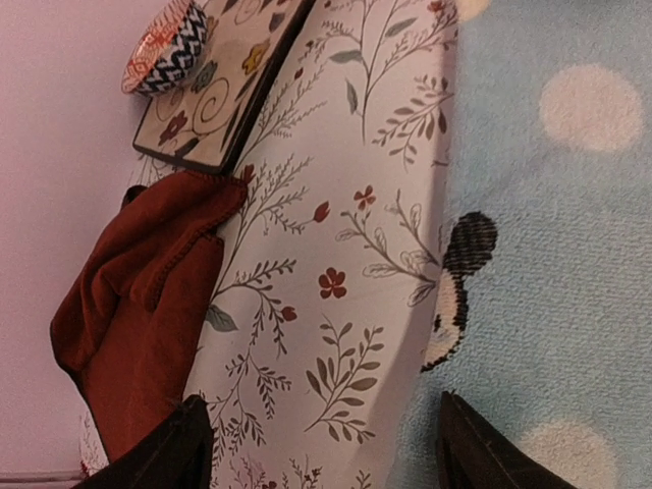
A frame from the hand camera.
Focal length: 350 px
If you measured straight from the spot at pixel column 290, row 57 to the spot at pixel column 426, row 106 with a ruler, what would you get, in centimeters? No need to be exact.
13 centimetres
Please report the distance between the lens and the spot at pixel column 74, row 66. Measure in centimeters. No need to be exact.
28 centimetres
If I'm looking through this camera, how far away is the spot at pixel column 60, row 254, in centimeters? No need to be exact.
32 centimetres
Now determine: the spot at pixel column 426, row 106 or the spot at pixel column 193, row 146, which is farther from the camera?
the spot at pixel column 193, row 146
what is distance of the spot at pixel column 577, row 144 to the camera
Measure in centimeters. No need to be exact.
10 centimetres
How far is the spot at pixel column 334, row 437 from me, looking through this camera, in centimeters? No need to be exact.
15 centimetres
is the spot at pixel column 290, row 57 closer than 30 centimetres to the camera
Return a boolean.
true
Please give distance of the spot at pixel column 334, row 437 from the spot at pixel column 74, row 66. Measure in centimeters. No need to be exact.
42 centimetres
